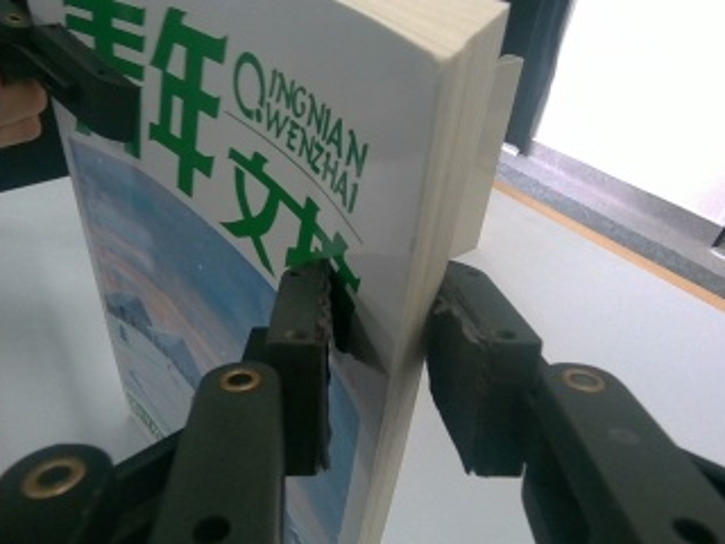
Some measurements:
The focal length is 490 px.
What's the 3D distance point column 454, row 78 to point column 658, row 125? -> 1.888 m
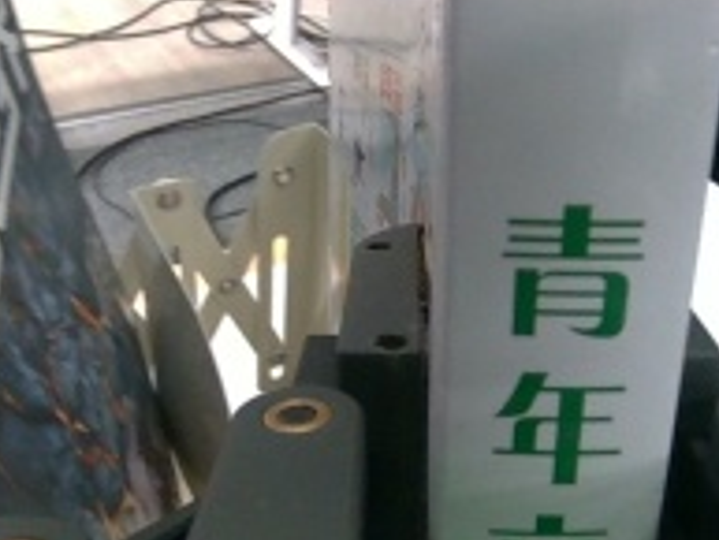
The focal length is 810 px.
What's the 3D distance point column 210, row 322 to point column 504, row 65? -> 0.331 m
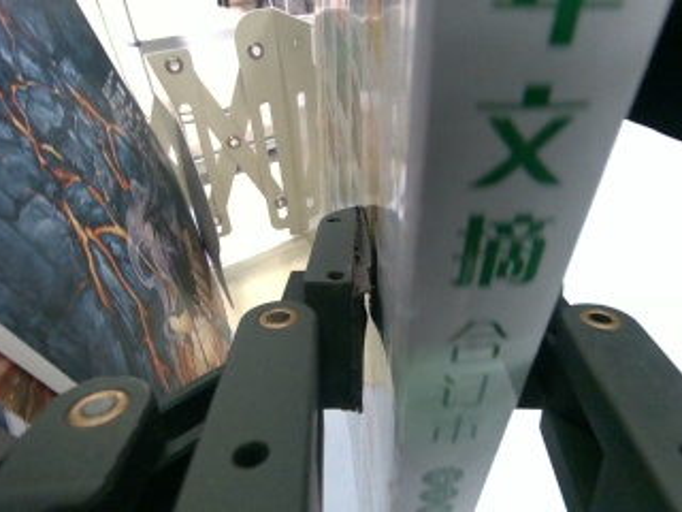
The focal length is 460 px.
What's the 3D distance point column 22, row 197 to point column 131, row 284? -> 0.053 m
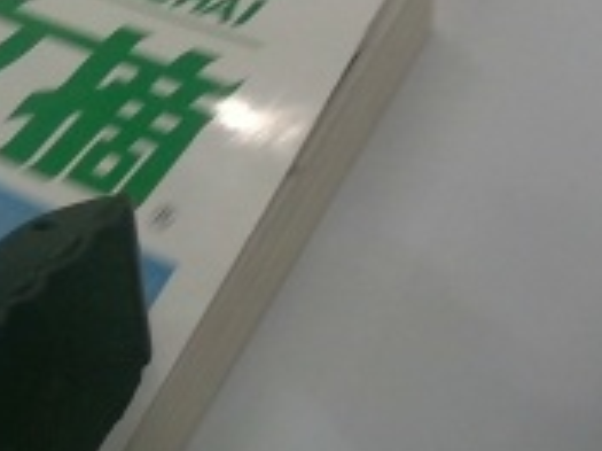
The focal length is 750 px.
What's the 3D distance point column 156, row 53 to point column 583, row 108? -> 0.079 m
